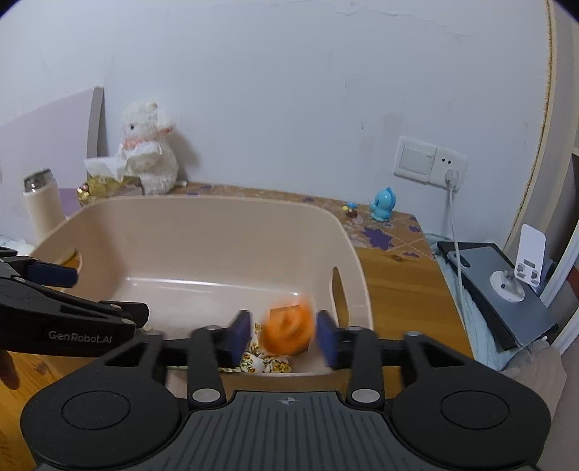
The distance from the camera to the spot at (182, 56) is 19in.
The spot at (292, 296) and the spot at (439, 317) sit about 8in from each other.
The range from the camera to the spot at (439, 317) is 13in.
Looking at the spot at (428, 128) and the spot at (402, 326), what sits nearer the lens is the spot at (402, 326).
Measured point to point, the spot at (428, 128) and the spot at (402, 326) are 17in apart.
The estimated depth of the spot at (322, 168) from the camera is 23in.
